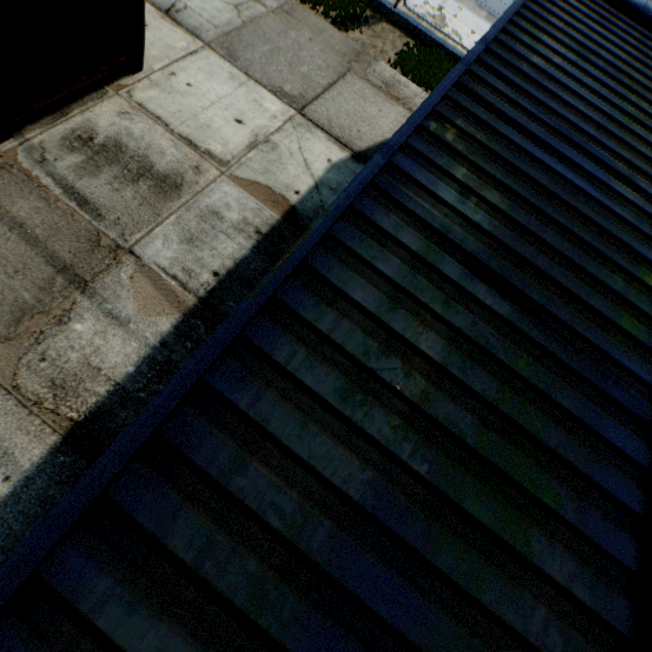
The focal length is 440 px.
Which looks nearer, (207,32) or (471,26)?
(207,32)

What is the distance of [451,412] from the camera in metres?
2.46

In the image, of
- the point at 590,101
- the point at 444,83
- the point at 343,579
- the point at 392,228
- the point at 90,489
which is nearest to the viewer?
the point at 90,489

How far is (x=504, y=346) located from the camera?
279 cm

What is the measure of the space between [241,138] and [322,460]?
5892 millimetres

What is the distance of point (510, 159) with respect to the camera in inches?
144

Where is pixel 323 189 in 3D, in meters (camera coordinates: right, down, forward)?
(-0.04, -2.16, 6.78)

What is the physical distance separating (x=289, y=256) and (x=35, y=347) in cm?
357

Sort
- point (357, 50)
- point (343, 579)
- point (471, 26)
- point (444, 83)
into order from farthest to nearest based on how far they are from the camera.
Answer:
point (471, 26)
point (357, 50)
point (444, 83)
point (343, 579)

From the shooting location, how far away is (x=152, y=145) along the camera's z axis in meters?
5.95

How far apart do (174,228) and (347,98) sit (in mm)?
4488

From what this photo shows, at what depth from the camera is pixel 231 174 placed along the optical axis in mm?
6252

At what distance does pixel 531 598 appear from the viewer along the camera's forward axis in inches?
87.9

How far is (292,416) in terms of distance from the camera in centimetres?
213

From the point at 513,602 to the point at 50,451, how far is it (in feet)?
13.1

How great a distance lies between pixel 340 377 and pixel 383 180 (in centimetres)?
150

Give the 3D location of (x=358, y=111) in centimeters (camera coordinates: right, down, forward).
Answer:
(59, -400, 789)

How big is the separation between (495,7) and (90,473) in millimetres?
15531

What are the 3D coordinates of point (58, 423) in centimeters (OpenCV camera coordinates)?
(-264, 94, 426)

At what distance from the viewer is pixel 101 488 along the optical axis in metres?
1.64

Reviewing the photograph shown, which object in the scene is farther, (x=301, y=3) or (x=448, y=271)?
(x=301, y=3)

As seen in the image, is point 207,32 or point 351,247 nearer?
point 351,247

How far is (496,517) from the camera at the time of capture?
2313 millimetres
